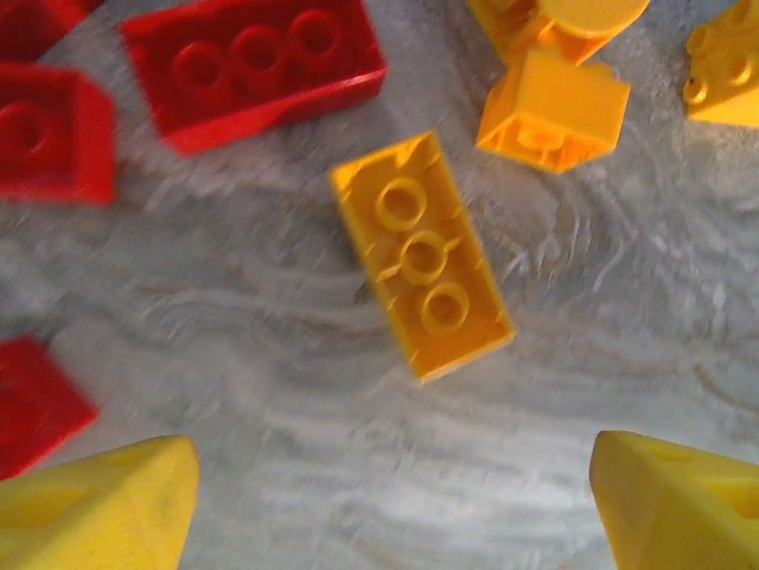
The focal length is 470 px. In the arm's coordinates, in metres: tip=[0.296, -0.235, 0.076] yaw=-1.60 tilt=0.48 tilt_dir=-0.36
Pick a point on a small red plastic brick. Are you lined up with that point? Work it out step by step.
Small red plastic brick: pixel (230, 70)
Where the gripper would land: (361, 394)
Error right in the image: about -0.038 m
Error up in the image: about 0.094 m
Image right, in the arm's axes = (cos(yaw), sin(yaw)) = (cos(-1.60), sin(-1.60)) = (-0.029, -1.000)
Image up, in the arm's axes = (-sin(yaw), cos(yaw)) = (1.000, -0.029)
Move = error right * image right + error up * image up = -0.038 * (-0.029, -1.000) + 0.094 * (1.000, -0.029) = (0.095, 0.035) m
New position = tip + move = (0.296, -0.235) + (0.095, 0.035) = (0.391, -0.200) m
Length of the move = sqrt(0.095^2 + 0.035^2) = 0.101 m
Lined up (within 0.02 m)? 0.101 >= 0.02, so no
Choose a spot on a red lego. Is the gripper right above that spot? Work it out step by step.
Red lego: pixel (43, 410)
Where the gripper would land: (361, 394)
Error right in the image: about -0.085 m
Error up in the image: about 0.004 m
Image right, in the arm's axes = (cos(yaw), sin(yaw)) = (cos(-1.60), sin(-1.60)) = (-0.029, -1.000)
Image up, in the arm's axes = (-sin(yaw), cos(yaw)) = (1.000, -0.029)
Move = error right * image right + error up * image up = -0.085 * (-0.029, -1.000) + 0.004 * (1.000, -0.029) = (0.006, 0.085) m
New position = tip + move = (0.296, -0.235) + (0.006, 0.085) = (0.302, -0.150) m
Length of the move = sqrt(0.006^2 + 0.085^2) = 0.085 m
Lined up (within 0.02 m)? 0.085 >= 0.02, so no
